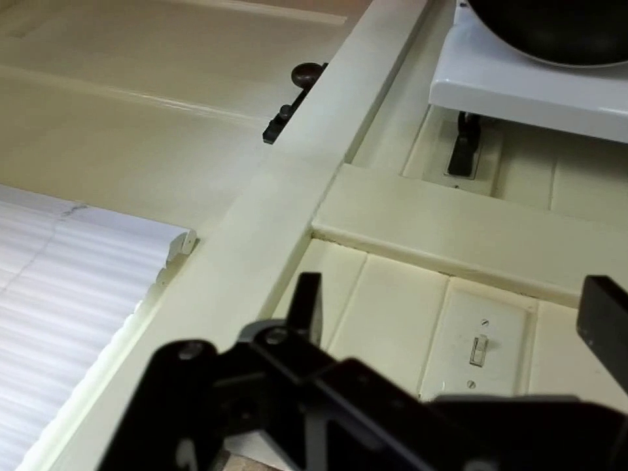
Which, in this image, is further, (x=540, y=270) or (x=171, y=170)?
(x=171, y=170)

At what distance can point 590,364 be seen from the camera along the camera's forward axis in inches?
15.19

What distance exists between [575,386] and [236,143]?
61.0 centimetres

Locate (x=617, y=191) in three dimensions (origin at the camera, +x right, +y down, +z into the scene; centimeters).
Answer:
(33.3, -4.9, 50.1)

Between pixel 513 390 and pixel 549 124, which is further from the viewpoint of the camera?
pixel 549 124

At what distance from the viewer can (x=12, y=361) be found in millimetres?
516

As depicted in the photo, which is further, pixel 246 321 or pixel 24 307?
pixel 24 307

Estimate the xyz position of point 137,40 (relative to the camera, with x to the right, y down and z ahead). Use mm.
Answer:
(-379, -420, 1079)

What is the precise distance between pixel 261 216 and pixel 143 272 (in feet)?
0.572

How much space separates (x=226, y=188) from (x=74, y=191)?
0.736 ft

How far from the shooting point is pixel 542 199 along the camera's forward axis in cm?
50.6

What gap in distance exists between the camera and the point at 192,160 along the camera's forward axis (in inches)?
30.68

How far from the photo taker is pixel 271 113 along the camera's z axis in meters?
0.852

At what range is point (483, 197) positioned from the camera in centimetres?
50.1

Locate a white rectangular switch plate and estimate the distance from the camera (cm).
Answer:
[478, 354], 40.2 cm

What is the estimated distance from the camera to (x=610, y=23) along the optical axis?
1.416 feet

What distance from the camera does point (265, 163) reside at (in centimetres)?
55.1

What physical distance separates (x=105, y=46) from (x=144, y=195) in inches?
20.46
